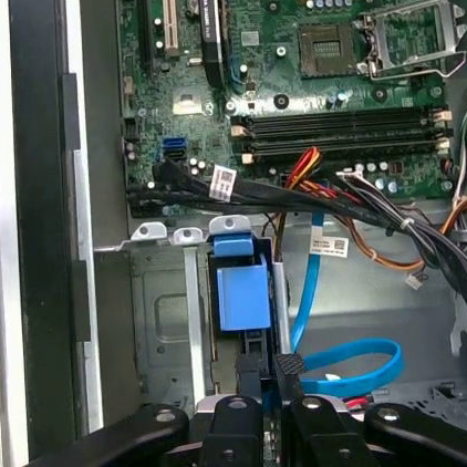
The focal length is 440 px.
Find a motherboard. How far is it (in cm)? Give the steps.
Position in the image: (319, 70)
Endpoints: (122, 66), (431, 66)
Apparent span = 431 - 122 = 309 px
Real span: about 23.1 cm
Depth = focal length * real span / apparent span = 440 * 23.1 / 309 = 32.9 cm
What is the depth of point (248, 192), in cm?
25.4
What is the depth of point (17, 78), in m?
0.172
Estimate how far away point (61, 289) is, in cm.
16.7
